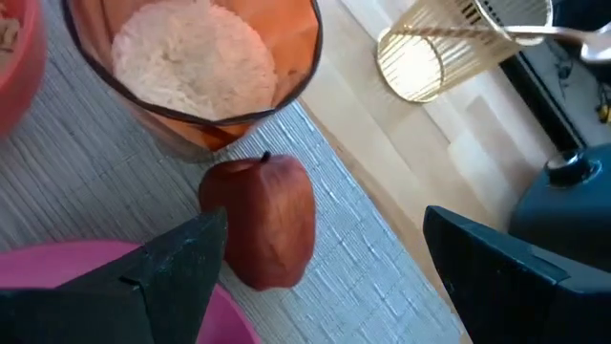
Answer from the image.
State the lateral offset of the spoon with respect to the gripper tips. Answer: Right by 12.7 centimetres.
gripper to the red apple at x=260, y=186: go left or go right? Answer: Left.
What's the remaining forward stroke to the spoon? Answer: Approx. 6.3 centimetres.
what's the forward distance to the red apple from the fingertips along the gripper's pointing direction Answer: Approx. 4.7 centimetres.
